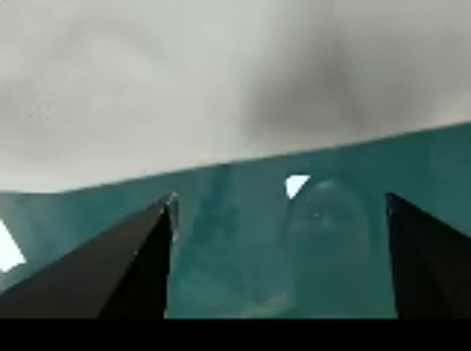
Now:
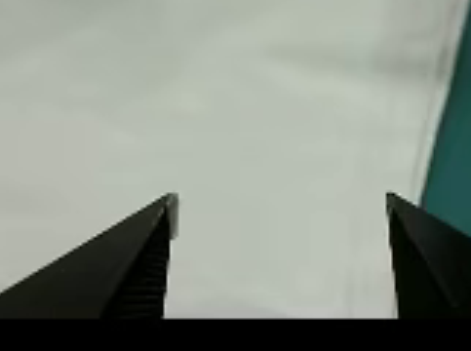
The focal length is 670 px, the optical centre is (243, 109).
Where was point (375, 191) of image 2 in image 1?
out of view
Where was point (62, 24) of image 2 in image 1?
out of view
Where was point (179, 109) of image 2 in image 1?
out of view
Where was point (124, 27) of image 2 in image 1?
out of view
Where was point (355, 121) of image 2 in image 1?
out of view
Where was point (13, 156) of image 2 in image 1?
out of view
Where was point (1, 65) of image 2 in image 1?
out of view
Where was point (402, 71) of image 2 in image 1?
out of view
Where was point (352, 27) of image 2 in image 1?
out of view
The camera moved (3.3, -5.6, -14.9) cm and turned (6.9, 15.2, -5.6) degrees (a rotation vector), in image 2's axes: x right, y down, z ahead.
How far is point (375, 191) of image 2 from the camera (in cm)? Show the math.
In image 1: out of view, so can't triangulate
Depth by eye: about 29.8 cm
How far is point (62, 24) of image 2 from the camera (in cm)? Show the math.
In image 1: out of view, so can't triangulate
Depth by eye: about 27.2 cm
